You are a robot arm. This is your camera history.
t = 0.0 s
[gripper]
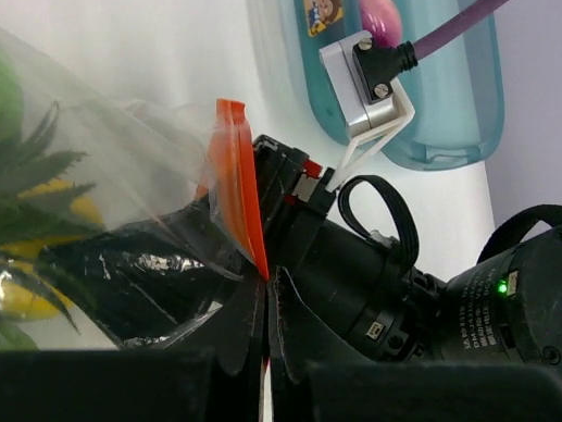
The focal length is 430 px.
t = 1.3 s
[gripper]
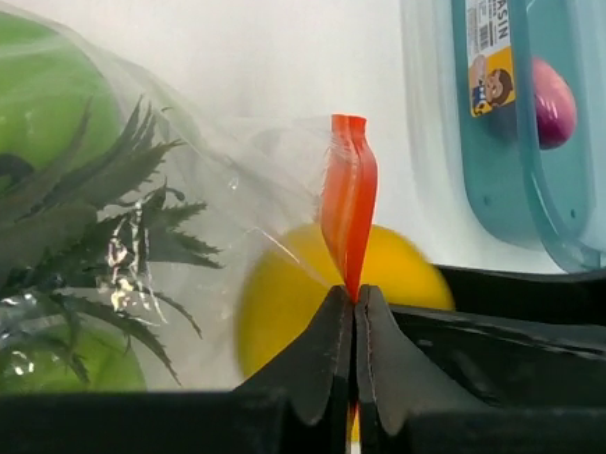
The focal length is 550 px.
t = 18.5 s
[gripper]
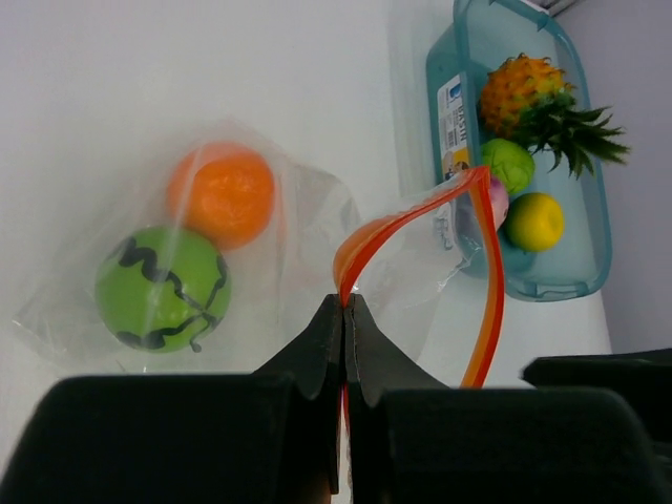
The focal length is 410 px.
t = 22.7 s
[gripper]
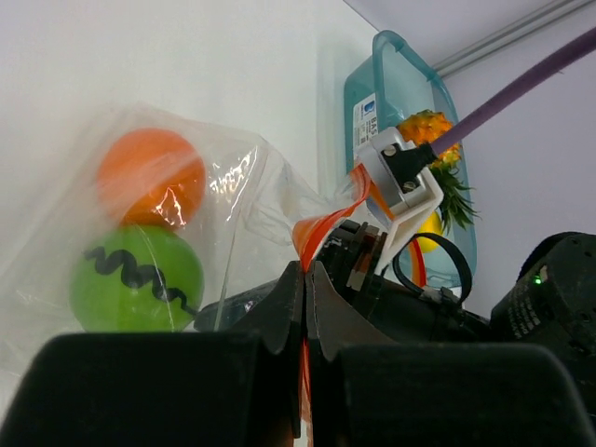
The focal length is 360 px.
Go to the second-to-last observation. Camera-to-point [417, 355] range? ~16.7 inches
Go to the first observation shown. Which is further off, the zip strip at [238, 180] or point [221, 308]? the zip strip at [238, 180]
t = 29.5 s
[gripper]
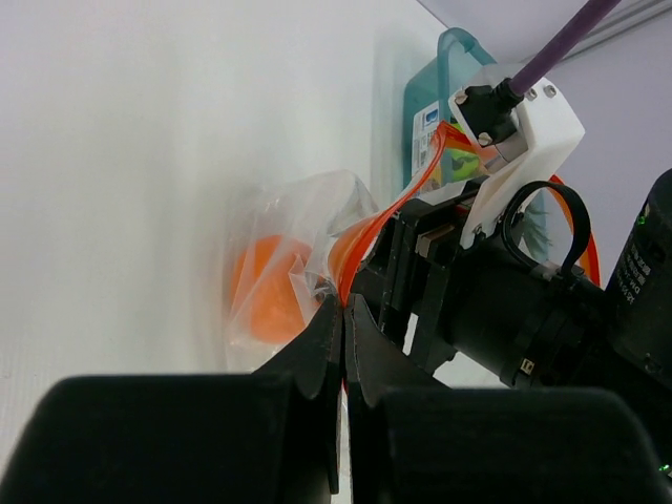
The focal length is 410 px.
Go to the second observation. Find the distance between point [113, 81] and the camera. ~11.5 inches
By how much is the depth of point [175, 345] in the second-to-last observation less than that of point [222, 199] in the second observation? 11.1 inches
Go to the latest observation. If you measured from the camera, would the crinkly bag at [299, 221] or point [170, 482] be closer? point [170, 482]
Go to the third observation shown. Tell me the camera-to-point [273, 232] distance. ~14.5 inches
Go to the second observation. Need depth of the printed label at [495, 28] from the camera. ~15.1 inches
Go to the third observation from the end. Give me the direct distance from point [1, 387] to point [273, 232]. ~8.5 inches
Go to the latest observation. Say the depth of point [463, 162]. ~18.6 inches
